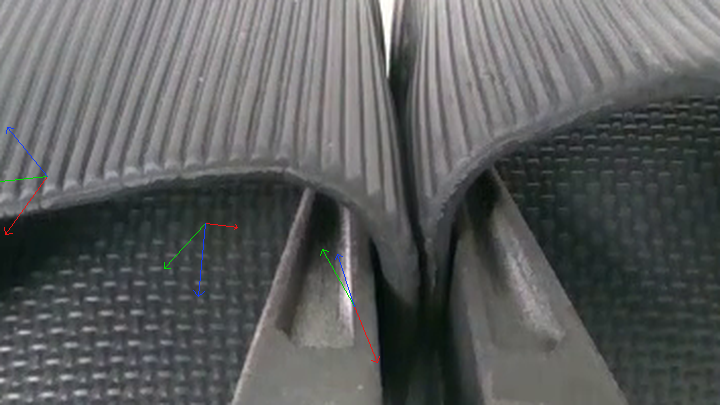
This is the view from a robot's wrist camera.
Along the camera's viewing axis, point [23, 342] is 15.8 cm out.
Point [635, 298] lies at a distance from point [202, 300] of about 10.5 cm.
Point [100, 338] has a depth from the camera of 15.9 cm.
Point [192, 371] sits 15.5 cm from the camera.
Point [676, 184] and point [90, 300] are 14.9 cm apart.
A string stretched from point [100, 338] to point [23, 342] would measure 1.8 cm.
